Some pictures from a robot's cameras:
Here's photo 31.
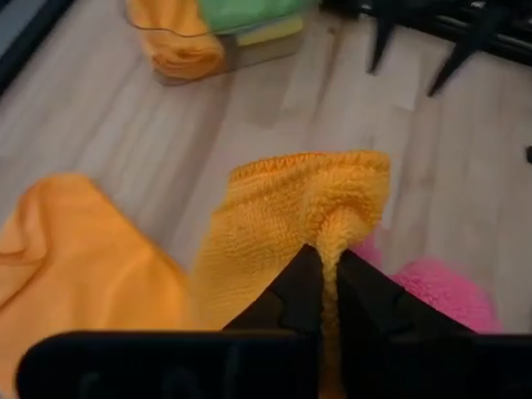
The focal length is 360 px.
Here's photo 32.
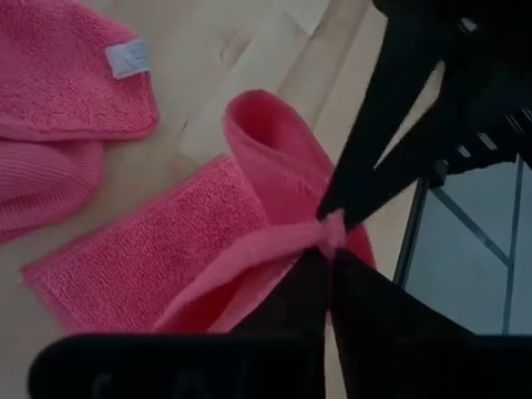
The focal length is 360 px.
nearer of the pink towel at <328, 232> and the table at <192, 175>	the pink towel
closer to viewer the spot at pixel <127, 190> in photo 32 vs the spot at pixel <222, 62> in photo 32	the spot at pixel <127, 190> in photo 32
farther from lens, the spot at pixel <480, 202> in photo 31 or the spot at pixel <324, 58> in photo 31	the spot at pixel <324, 58> in photo 31
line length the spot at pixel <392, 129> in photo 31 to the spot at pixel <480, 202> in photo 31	0.155 meters
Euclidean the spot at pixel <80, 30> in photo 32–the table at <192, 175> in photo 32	0.107 meters
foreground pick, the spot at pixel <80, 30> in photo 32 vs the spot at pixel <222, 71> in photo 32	the spot at pixel <80, 30> in photo 32
